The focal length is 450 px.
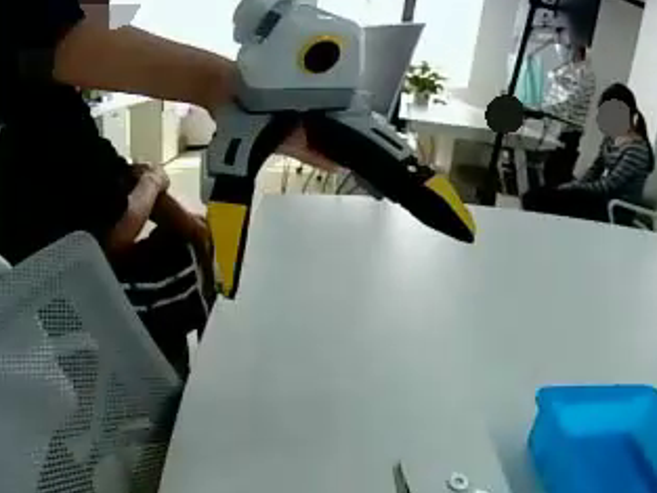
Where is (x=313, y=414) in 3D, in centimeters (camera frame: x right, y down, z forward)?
(-1.5, 13.0, 33.3)

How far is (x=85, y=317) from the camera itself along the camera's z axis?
11.67 inches

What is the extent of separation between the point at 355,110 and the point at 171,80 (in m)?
0.14

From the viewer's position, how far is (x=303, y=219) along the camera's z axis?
72.8 cm

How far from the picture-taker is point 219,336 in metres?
0.43

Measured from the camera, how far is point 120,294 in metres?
0.33

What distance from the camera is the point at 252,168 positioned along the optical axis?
25.0 centimetres

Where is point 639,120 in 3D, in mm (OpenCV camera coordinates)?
(1492, -734, 1802)

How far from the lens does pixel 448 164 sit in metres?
3.04

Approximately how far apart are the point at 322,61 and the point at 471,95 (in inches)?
171.35

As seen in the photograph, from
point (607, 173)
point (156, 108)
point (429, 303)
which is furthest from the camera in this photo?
point (156, 108)

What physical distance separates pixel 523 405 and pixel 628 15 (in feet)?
16.57

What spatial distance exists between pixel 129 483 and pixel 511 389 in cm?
33.6

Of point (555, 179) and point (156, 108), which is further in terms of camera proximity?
point (156, 108)

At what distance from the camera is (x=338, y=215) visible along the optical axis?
0.76 m

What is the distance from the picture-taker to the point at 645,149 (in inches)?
70.44

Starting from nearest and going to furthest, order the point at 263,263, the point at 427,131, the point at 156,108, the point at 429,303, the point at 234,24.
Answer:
the point at 234,24
the point at 429,303
the point at 263,263
the point at 427,131
the point at 156,108

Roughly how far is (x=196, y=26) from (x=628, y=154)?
4.04 meters

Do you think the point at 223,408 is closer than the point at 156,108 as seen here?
Yes

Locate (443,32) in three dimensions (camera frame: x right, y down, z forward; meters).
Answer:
(0.966, -2.150, 3.929)

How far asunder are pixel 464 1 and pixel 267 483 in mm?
4583

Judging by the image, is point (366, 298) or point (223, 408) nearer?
point (223, 408)

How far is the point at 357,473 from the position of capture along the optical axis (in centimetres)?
27.8
